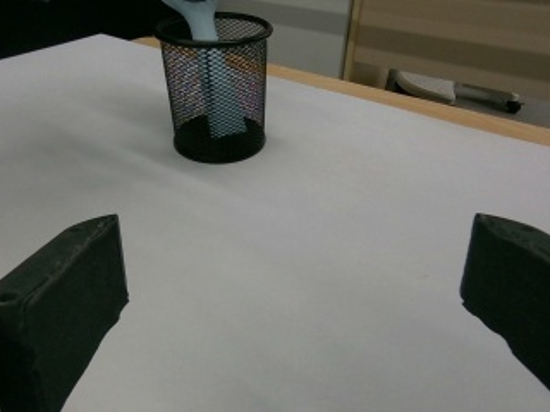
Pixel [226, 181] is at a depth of 11.4 in.
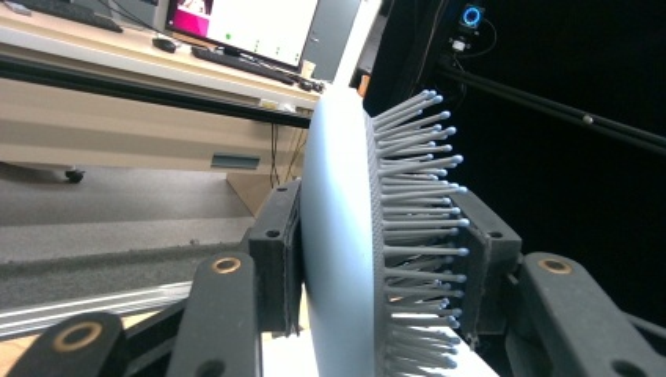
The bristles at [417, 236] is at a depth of 3.4 in.
